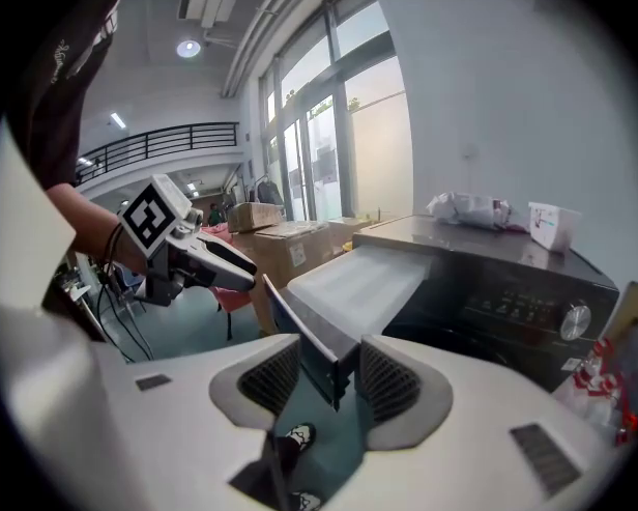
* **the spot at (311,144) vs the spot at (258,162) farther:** spot at (258,162)
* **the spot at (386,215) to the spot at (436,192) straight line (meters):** 0.66
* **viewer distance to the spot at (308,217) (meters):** 2.56
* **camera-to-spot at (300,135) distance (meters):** 2.13
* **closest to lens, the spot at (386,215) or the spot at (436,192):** spot at (436,192)
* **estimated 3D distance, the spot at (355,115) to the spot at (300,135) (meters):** 1.07
